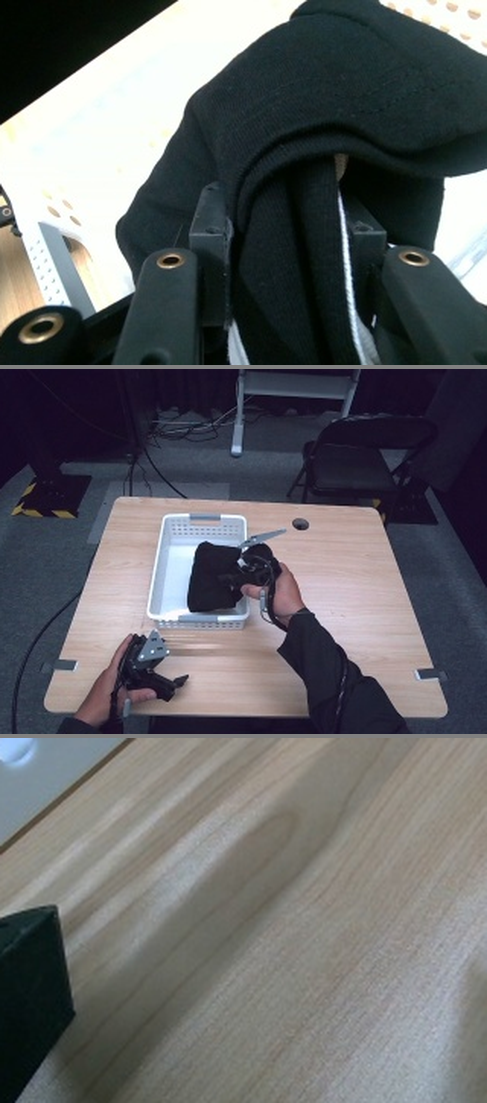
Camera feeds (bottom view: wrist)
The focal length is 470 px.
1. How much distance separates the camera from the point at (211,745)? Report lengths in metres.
0.129 m
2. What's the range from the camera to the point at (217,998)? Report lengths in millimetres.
100 mm
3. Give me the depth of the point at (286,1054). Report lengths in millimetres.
95 mm
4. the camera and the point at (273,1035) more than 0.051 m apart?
yep
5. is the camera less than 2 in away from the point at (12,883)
nope
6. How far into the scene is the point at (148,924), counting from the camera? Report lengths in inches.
4.2 in
